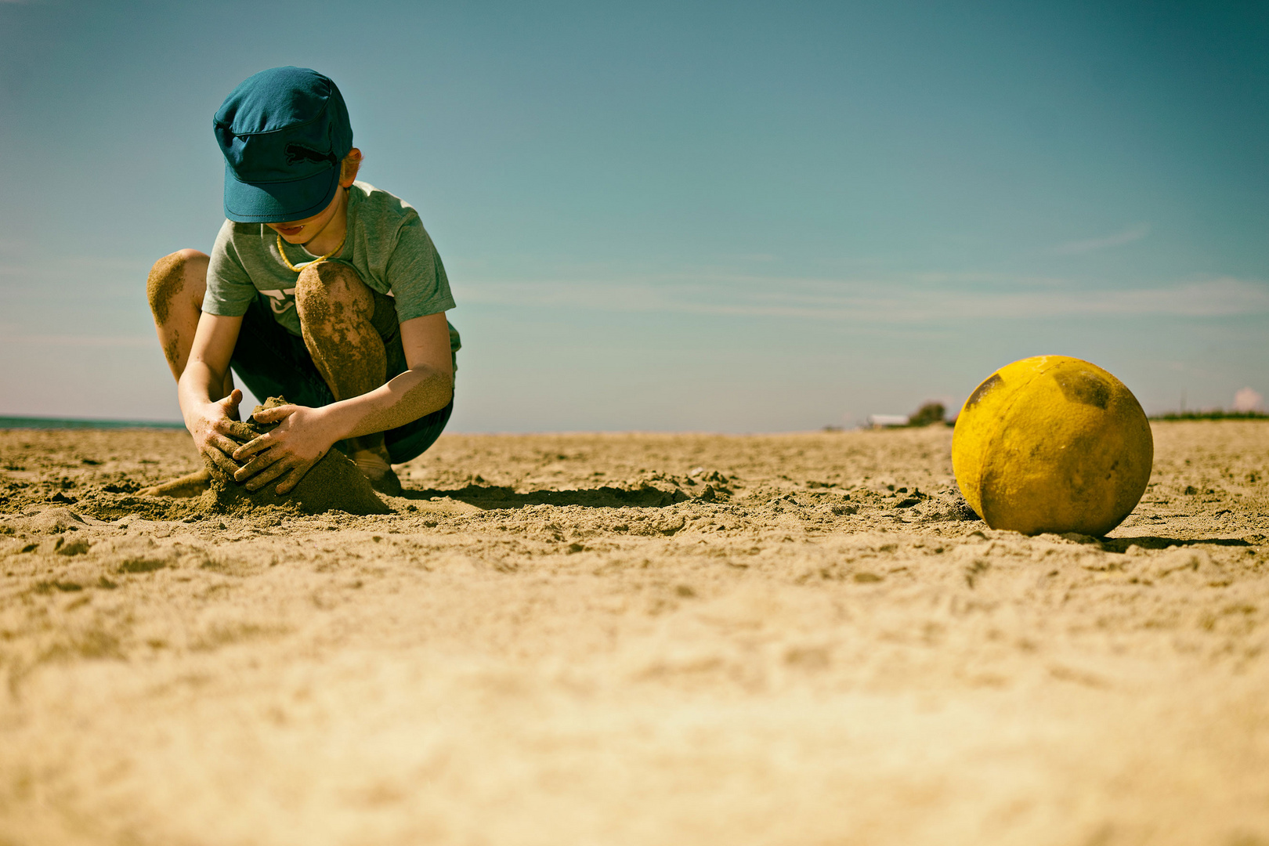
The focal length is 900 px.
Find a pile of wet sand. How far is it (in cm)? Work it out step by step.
Location: (310, 489)
Edges: (208, 473), (388, 509)
Apparent span = sqrt((388 - 208)**2 + (509 - 473)**2) = 184 px
Real span ~ 25.7 cm
Distance = focal length * real span / apparent span = 900 * 25.7 / 184 = 125.7 cm
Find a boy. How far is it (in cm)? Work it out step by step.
Location: (306, 299)
Edges: (276, 67), (378, 489)
Apparent span = sqrt((378 - 276)**2 + (489 - 67)**2) = 434 px
Real span ~ 64.6 cm
Distance = focal length * real span / apparent span = 900 * 64.6 / 434 = 134.0 cm
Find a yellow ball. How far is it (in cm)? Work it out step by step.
Location: (1051, 450)
Edges: (952, 442), (1152, 454)
Apparent span = sqrt((1152 - 952)**2 + (454 - 442)**2) = 200 px
Real span ~ 24.2 cm
Distance = focal length * real span / apparent span = 900 * 24.2 / 200 = 108.9 cm
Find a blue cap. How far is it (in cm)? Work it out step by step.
Location: (282, 145)
Edges: (262, 222), (302, 67)
Apparent span = sqrt((302 - 262)**2 + (222 - 67)**2) = 160 px
Real span ~ 21.5 cm
Distance = focal length * real span / apparent span = 900 * 21.5 / 160 = 120.9 cm
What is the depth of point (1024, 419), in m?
1.08
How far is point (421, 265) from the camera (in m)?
1.32
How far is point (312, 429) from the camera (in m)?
1.21
